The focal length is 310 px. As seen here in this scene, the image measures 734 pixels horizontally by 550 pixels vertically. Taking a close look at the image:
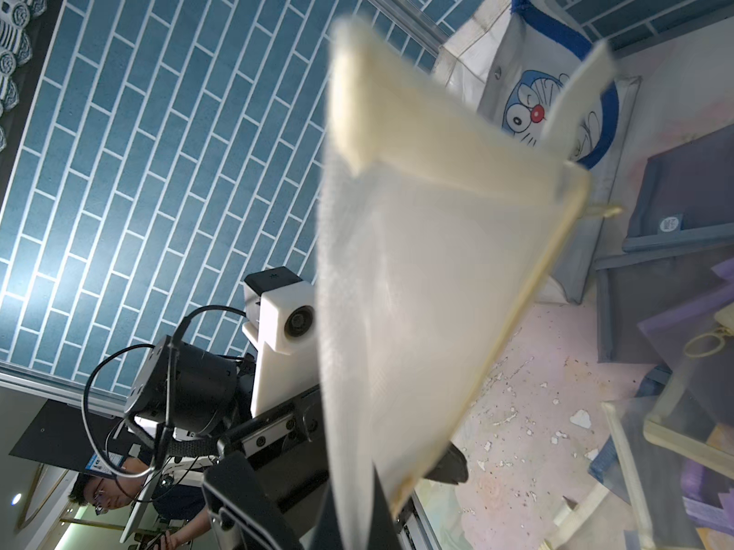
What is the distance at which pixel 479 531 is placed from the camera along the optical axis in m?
0.387

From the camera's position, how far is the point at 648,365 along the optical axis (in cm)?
32.1

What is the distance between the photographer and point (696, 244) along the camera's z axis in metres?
0.320

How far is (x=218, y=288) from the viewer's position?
2.256ft

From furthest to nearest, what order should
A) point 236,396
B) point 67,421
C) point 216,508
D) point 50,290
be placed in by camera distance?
point 67,421
point 50,290
point 236,396
point 216,508

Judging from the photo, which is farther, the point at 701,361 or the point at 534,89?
the point at 534,89

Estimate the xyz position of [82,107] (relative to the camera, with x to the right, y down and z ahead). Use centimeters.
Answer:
(-53.1, -29.0, 54.8)

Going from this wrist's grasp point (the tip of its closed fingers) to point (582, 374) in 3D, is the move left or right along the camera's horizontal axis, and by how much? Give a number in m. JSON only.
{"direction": "right", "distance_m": 0.247}

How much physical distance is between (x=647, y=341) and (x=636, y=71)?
0.364 m

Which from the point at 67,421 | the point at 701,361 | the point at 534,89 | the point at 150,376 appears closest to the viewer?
the point at 150,376

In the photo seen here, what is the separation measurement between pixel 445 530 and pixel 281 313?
441 millimetres

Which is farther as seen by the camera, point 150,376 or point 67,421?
point 67,421

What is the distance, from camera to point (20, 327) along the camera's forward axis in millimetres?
588

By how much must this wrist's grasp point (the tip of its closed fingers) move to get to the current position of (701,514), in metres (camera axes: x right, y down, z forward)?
(0.258, 0.117, 0.154)

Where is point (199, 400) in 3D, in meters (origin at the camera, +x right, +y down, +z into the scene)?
(-0.112, 0.078, 0.197)

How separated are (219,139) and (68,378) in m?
0.591

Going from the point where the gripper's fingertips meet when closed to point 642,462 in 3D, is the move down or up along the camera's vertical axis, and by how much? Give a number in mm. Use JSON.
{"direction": "down", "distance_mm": 100}

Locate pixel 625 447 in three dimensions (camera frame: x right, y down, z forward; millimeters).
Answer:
(231, 145, 291)

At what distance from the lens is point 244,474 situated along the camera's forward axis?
4.84 inches

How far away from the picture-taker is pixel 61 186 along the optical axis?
0.562 m

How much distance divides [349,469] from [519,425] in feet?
1.302

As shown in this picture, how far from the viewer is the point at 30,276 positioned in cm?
57.5

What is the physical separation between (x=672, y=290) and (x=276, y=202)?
64.0 centimetres

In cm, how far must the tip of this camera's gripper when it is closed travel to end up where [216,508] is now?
7.3

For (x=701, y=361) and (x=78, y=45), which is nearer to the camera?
(x=701, y=361)

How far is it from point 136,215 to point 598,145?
2.534 feet

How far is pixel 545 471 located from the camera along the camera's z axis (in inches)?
13.99
